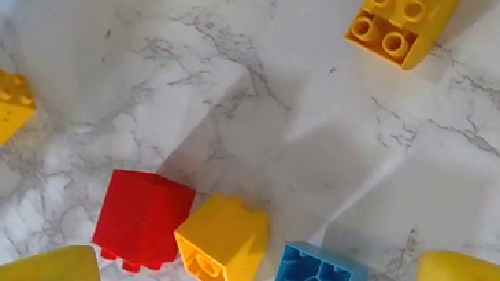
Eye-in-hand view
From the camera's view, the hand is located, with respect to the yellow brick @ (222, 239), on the right.
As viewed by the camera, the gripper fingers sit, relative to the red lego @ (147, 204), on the right.
